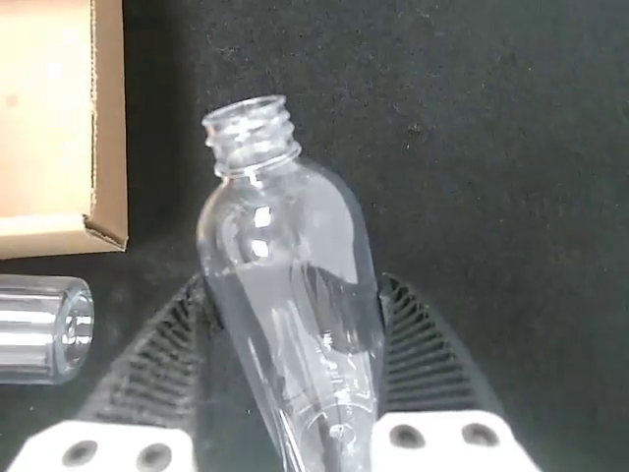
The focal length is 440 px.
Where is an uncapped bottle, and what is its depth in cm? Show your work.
Position in the image: (40, 330)
Edges: (47, 276), (47, 383)
Size in the image = 383 - 276 = 107 px
True size ≈ 4.1 cm
Distance = focal length * true size / size in the image = 440 * 4.1 / 107 = 16.9 cm
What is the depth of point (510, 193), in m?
0.225
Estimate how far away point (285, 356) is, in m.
0.117
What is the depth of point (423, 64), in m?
0.234
